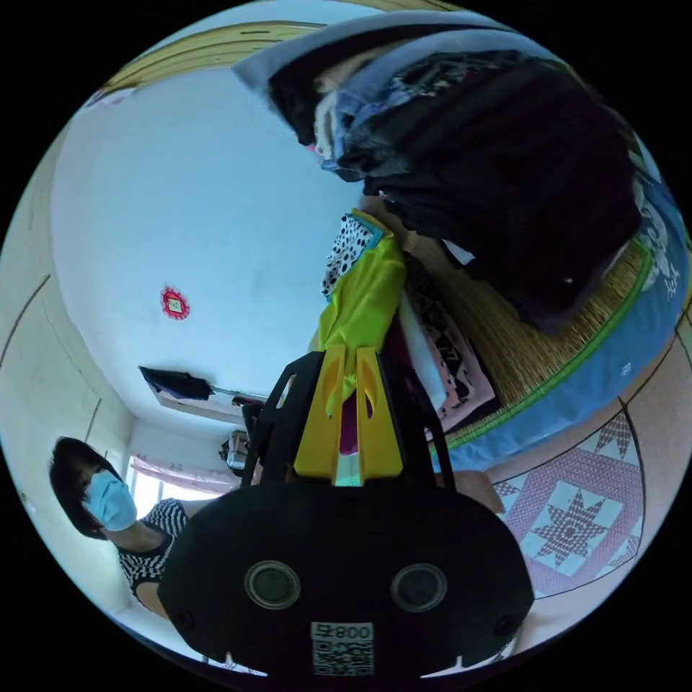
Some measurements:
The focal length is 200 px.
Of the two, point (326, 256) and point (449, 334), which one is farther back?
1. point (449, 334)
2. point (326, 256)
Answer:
2.
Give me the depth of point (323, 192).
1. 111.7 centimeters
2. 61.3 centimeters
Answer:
1.
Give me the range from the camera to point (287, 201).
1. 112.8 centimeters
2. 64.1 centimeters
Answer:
1.
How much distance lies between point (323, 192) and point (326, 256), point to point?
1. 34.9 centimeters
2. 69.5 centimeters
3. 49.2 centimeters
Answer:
3.
